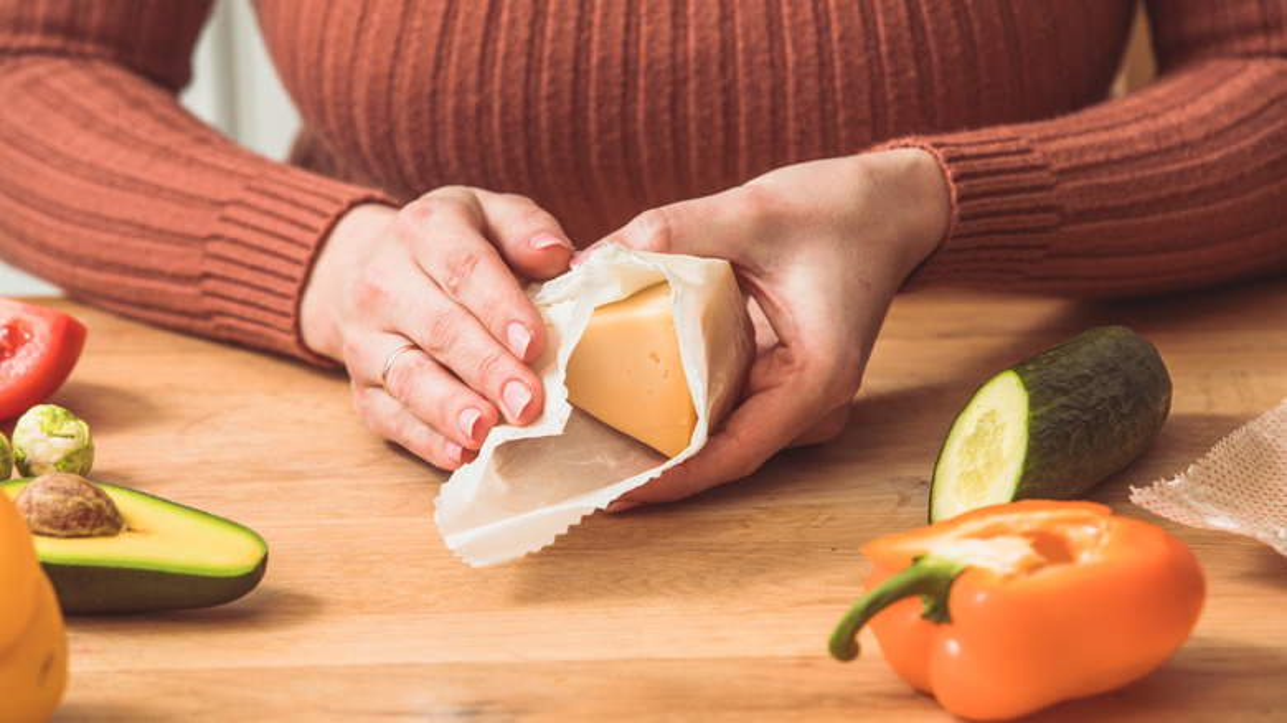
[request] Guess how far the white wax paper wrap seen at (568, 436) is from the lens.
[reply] Approximately 0.813 meters.
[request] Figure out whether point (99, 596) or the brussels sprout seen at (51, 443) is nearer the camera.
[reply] The closer one is point (99, 596).
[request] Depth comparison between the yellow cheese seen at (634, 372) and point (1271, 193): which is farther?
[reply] Point (1271, 193) is the more distant one.
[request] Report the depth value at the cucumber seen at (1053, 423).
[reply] That's 0.768 meters.
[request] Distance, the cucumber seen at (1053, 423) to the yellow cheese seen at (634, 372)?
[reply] About 0.162 meters apart.
